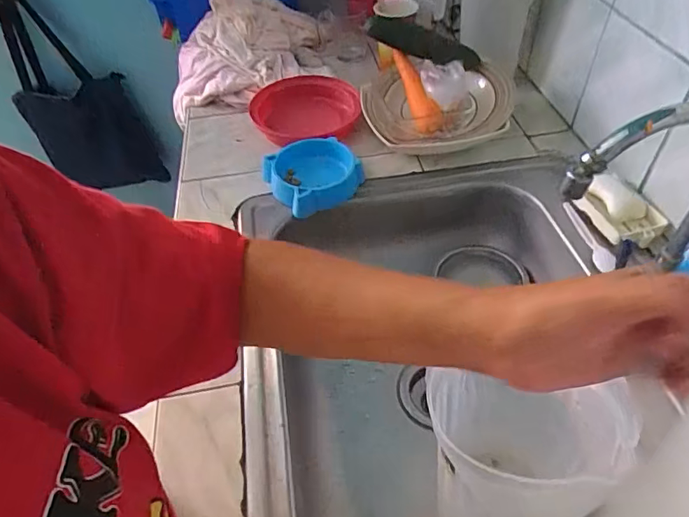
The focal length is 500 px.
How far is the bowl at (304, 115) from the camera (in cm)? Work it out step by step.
Opposite edges: (249, 115), (360, 104)
Physical size: about 20.6 cm
Size in the image = sqrt((360 - 249)^2 + (115 - 104)^2) = 112 px
Depth = focal length * physical size / size in the image = 500 * 20.6 / 112 = 92.0 cm
